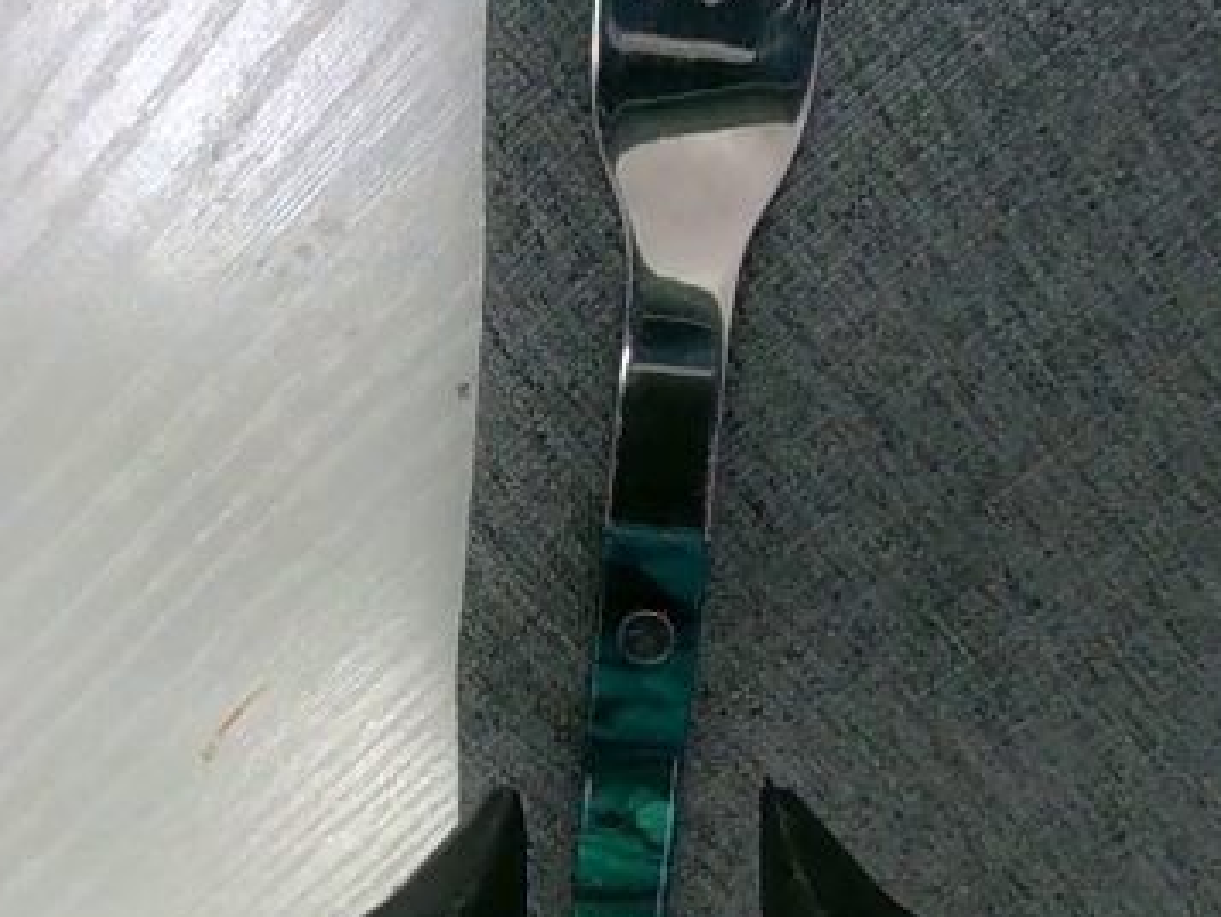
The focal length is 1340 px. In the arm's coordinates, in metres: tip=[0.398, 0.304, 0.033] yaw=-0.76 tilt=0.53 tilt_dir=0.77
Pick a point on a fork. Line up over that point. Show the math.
Fork: at (706, 15)
Going straight down, the gripper lands at: (631, 730)
Offset right in the image ≈ 0.009 m
Offset up in the image ≈ 0.079 m
Image right, in the arm's axes = (cos(yaw), sin(yaw)) = (cos(-0.76), sin(-0.76)) = (0.725, -0.689)
Image up, in the arm's axes = (-sin(yaw), cos(yaw)) = (0.689, 0.725)
Move = offset right × image right + offset up × image up = 0.009 × (0.725, -0.689) + 0.079 × (0.689, 0.725) = (0.061, 0.051) m
Target = tip + move = (0.398, 0.304) + (0.061, 0.051) = (0.459, 0.355) m
Distance to move = √(0.061² + 0.051²) = 0.080 m
Lined up before moving (within 0.02 m)? 0.080 ≥ 0.02, so no
